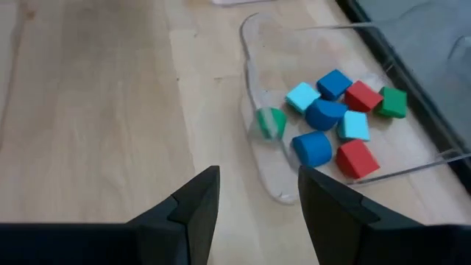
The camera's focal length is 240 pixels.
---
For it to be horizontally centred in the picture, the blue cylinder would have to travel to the left.
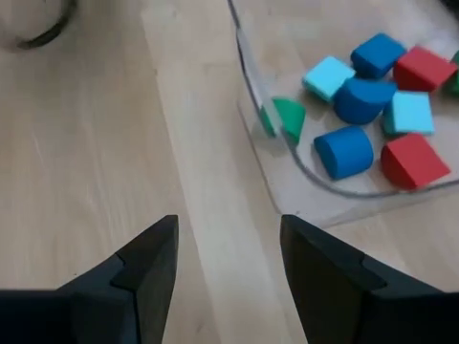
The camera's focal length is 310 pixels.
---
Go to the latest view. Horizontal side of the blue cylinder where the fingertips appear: left
